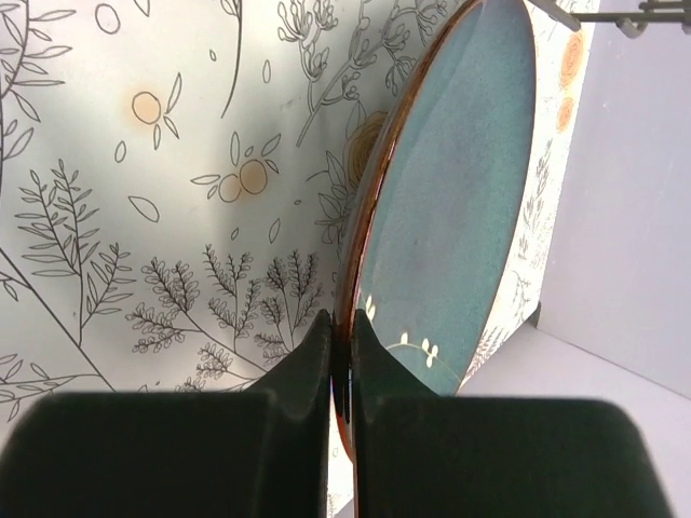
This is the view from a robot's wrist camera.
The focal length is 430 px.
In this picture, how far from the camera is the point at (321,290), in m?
~0.200 m
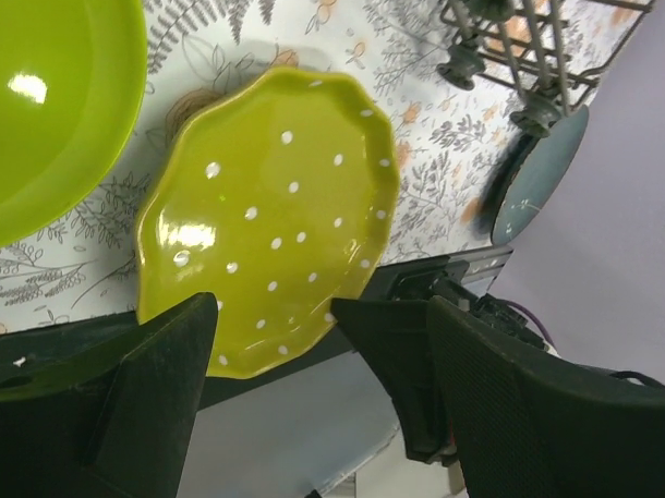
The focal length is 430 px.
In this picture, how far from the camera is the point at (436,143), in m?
~0.390 m
